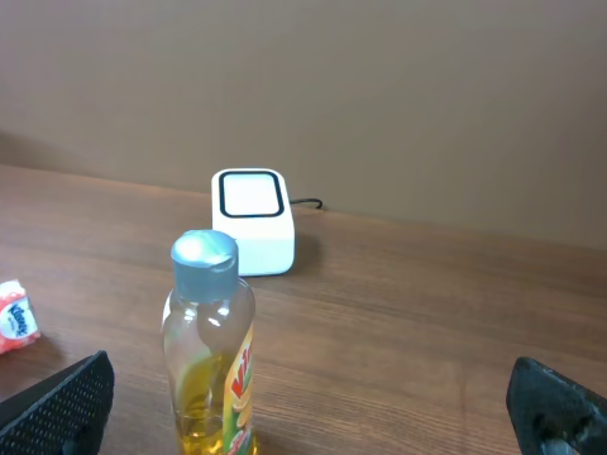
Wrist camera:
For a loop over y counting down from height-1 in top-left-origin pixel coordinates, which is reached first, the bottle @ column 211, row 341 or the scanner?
the bottle

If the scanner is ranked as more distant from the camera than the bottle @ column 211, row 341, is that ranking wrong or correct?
correct

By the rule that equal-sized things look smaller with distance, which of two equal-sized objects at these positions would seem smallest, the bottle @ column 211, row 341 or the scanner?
the scanner

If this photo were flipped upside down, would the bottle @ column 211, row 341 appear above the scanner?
yes

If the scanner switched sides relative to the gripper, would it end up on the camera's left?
no

